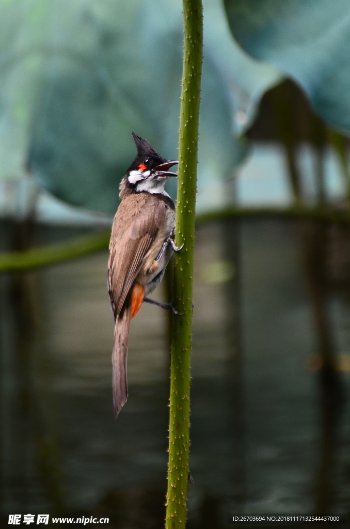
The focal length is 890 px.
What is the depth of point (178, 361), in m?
0.552
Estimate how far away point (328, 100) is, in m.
0.662
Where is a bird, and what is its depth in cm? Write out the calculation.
Position in the image: (137, 249)
Edge pixels: (116, 417), (148, 141)
Size in the image = sqrt((148 - 116)^2 + (417 - 141)^2) = 278 px
Physical size: about 18.8 cm
Depth = focal length * physical size / size in the image = 890 * 18.8 / 278 = 60.2 cm
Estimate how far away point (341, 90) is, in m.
0.666
